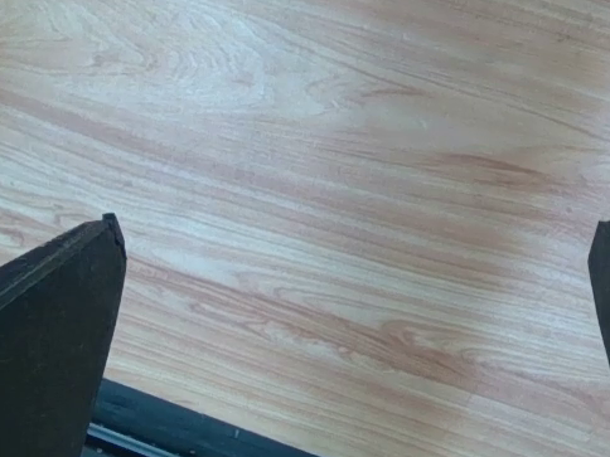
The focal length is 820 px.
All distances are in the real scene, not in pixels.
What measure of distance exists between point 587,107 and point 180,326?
226 millimetres

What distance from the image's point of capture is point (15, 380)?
10.9 centimetres

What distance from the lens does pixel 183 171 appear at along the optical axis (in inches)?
15.98

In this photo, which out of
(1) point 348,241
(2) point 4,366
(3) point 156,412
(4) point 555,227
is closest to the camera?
(2) point 4,366

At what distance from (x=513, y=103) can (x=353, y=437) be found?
0.593 feet

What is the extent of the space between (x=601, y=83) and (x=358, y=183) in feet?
0.392

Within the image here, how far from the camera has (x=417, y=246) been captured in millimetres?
383

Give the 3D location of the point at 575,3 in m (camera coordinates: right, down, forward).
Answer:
(0.119, -0.099, 0.342)

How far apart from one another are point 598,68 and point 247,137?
0.544 ft

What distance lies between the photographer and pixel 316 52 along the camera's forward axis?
1.234 ft

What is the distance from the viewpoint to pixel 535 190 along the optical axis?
1.192 feet

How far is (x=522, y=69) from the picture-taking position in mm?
354

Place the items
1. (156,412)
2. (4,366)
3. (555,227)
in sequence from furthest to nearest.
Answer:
1. (156,412)
2. (555,227)
3. (4,366)

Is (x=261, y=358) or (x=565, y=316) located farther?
(x=261, y=358)

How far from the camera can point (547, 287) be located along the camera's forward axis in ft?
1.218

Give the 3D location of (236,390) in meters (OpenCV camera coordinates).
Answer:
(-0.033, 0.081, 0.423)

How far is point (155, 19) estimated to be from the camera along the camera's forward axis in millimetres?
393

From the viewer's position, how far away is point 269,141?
391 millimetres

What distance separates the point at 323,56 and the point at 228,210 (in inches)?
3.52

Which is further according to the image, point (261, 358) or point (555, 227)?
point (261, 358)

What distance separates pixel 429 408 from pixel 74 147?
0.717ft

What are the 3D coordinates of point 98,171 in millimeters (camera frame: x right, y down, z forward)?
(-103, -30, 418)

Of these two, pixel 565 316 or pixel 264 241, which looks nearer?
pixel 565 316
